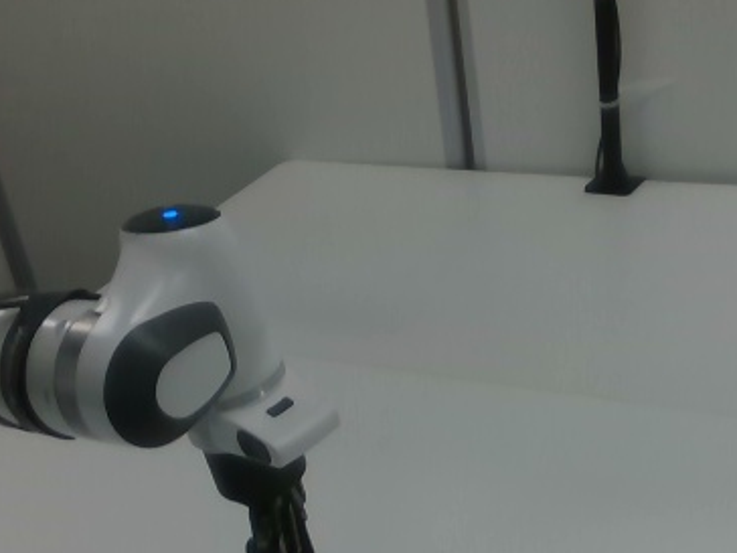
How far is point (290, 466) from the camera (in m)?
0.960
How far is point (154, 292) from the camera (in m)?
0.821
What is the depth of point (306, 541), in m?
1.076
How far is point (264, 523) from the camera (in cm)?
96.6
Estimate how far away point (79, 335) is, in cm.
80.9
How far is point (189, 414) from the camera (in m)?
0.829
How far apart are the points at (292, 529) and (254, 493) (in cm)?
5.3
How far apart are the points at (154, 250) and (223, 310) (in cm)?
6.5
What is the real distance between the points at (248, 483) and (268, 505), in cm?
2.6
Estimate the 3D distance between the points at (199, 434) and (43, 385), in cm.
13.7
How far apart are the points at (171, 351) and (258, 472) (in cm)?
16.6
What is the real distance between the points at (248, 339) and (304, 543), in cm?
24.9
